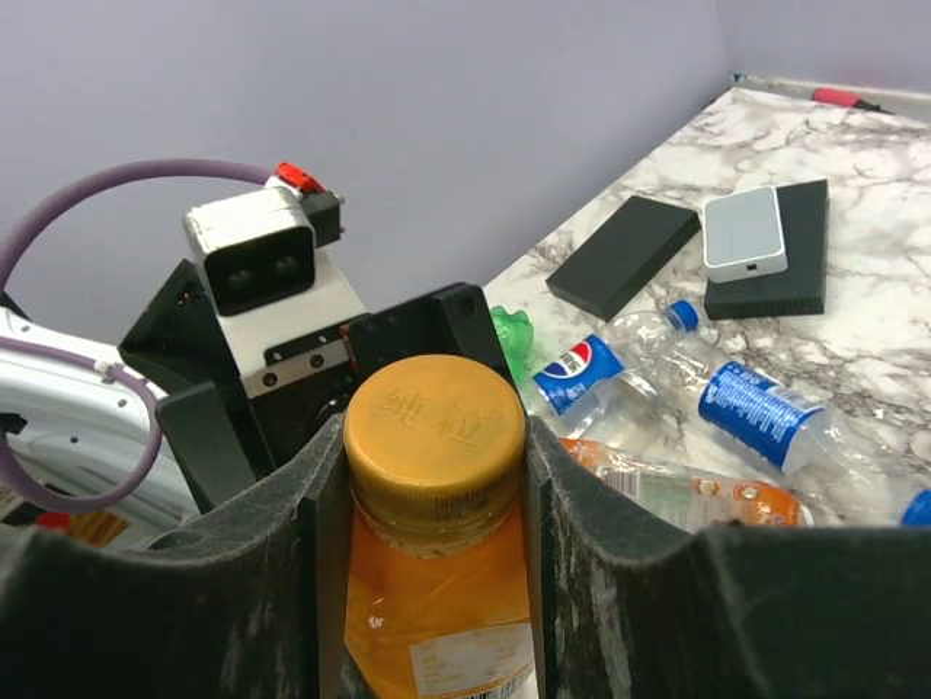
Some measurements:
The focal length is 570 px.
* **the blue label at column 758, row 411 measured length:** 0.072 meters
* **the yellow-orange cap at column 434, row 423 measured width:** 0.035 meters
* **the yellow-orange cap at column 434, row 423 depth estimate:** 0.117 meters
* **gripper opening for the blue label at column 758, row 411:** 0.049 meters
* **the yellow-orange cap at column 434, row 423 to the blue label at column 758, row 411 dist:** 0.376 meters
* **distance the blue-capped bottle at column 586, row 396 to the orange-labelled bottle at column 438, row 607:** 0.420 meters
